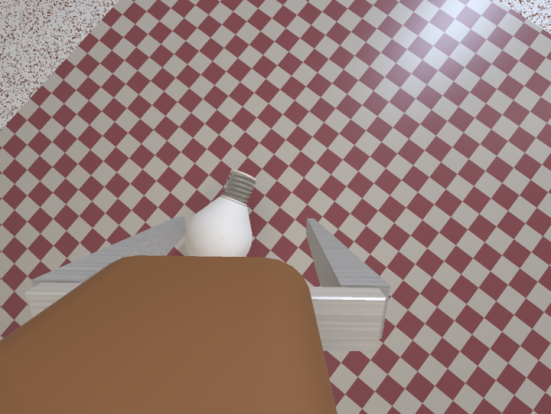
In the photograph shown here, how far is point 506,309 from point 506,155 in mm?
150

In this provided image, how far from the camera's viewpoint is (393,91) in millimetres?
231

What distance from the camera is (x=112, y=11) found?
0.249m

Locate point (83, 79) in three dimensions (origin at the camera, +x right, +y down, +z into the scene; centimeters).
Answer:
(-21.1, -14.0, 24.3)

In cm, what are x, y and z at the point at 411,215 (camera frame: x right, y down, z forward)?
(13.5, 0.9, 21.9)

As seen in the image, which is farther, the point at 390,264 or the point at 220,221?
the point at 390,264

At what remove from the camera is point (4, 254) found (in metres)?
0.228

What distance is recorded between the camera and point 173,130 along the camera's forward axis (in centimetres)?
23.4

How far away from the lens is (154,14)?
0.247 meters

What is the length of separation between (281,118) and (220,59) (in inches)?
3.72

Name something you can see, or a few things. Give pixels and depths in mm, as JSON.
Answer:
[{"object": "bulb", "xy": [223, 221], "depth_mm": 172}]

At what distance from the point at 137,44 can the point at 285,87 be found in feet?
0.568

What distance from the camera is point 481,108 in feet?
0.742

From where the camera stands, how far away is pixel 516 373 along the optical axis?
203 mm

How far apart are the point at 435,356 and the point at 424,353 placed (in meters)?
0.010

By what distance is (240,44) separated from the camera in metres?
0.241

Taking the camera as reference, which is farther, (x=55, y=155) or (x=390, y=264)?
(x=55, y=155)

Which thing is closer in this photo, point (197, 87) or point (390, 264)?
point (390, 264)
